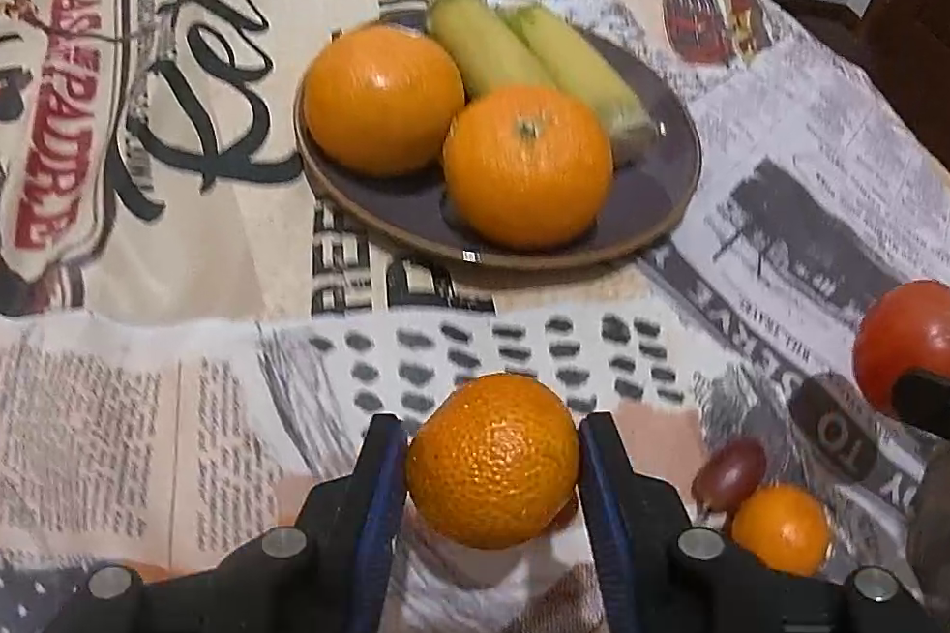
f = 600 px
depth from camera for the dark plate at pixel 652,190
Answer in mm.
~264 millimetres.

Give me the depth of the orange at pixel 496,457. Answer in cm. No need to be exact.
~10 centimetres.

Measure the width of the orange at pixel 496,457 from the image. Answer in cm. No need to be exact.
~4 centimetres.

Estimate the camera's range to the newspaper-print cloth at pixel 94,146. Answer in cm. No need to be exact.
~24 centimetres.

